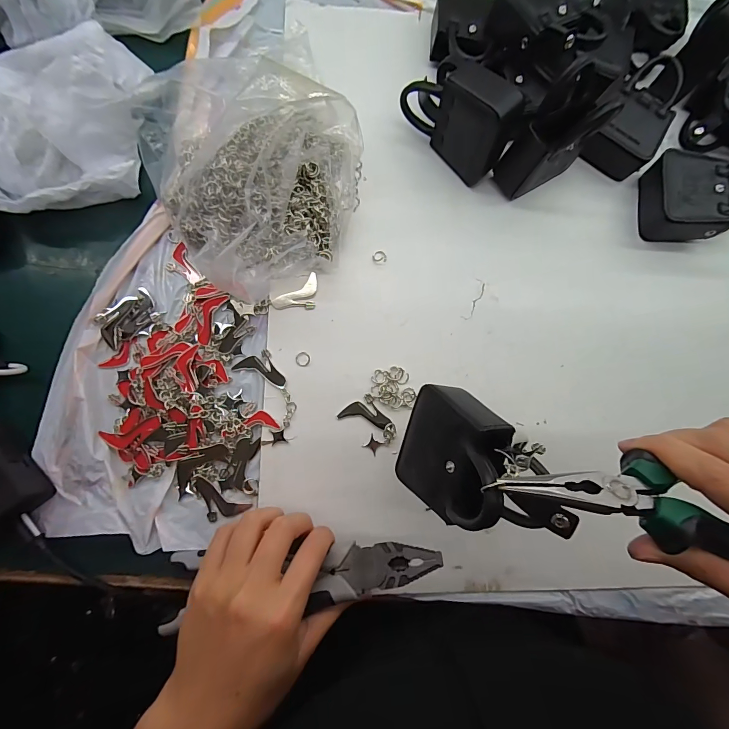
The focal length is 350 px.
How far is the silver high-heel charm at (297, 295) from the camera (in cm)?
31.6
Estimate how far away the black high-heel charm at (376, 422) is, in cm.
30.3
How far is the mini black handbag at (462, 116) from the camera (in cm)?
31.3
